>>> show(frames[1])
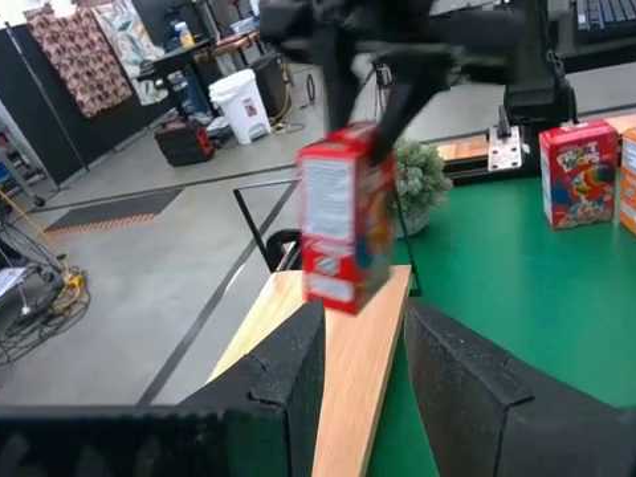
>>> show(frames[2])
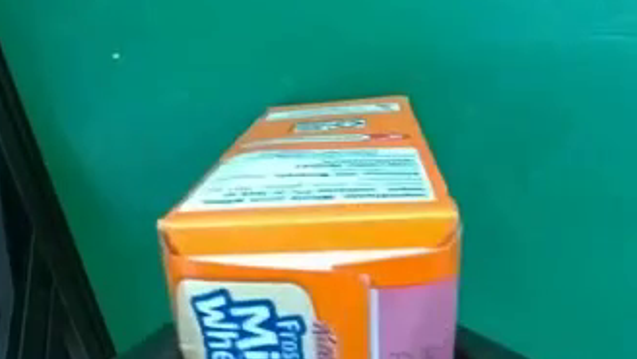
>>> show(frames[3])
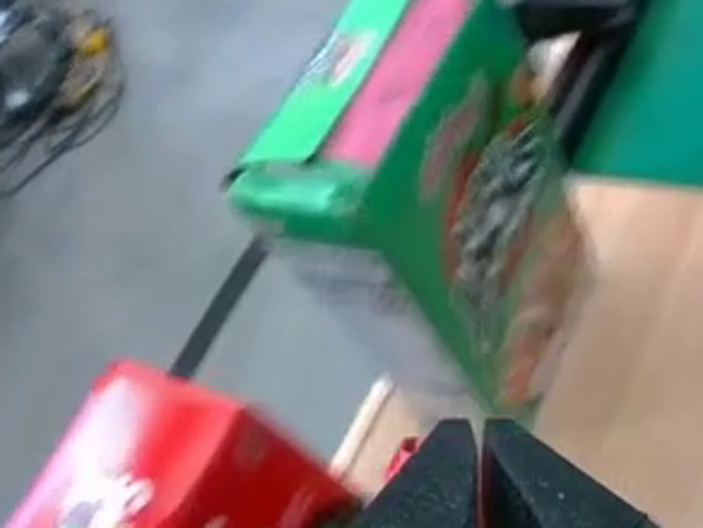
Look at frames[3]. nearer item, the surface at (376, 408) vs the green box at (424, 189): the green box at (424, 189)
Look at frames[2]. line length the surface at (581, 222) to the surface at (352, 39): 0.3 ft
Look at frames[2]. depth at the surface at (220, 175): 0.3 ft
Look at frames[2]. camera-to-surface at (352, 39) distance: 0.6 ft
